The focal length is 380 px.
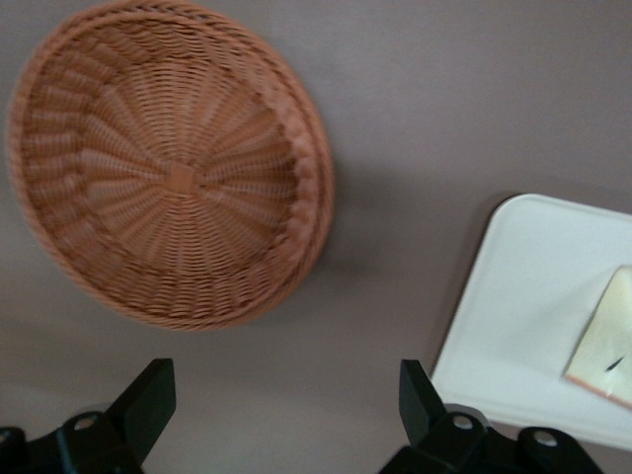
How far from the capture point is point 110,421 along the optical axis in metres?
0.110

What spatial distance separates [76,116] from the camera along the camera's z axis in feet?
1.181

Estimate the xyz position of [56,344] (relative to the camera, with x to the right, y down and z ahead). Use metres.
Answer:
(-0.323, 0.126, 0.469)

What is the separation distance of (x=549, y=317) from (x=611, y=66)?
25.0 cm

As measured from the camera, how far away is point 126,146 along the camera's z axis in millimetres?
376

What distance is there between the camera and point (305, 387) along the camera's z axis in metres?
0.468

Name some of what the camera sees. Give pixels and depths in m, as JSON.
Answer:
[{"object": "sandwich", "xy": [604, 341], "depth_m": 0.422}, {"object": "basket", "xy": [178, 178], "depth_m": 0.383}, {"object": "tray", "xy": [522, 296], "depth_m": 0.410}]

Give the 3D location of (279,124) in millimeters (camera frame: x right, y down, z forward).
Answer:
(-36, -108, 354)

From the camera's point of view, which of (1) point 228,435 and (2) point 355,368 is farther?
(1) point 228,435

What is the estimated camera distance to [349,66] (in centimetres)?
34.9

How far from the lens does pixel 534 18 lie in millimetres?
329

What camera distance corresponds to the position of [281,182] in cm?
37.6

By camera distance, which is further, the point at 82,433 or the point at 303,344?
the point at 303,344

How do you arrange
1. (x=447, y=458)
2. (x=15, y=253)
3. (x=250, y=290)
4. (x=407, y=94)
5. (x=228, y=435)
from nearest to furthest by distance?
(x=447, y=458)
(x=407, y=94)
(x=250, y=290)
(x=15, y=253)
(x=228, y=435)

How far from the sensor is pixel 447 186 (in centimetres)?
37.9

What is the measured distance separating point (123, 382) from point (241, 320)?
8.79 inches

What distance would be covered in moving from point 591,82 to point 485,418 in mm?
365
